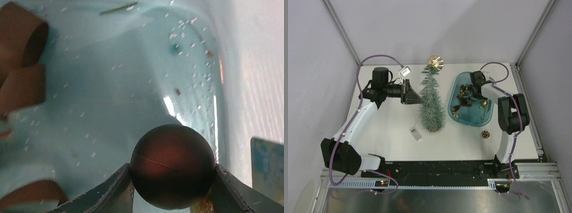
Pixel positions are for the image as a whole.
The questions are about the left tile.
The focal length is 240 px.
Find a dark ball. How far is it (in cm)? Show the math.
Pixel: (172, 160)
Edge pixels: (162, 208), (183, 125)
Size in pixels = √((183 - 162)² + (208 - 125)²) = 86 px
Physical size ≈ 4.6 cm
Distance = focal length × physical size / size in pixels = 240 × 4.6 / 86 = 12.8 cm
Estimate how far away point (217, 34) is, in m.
0.16
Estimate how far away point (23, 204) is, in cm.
14.5
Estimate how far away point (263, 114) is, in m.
0.15
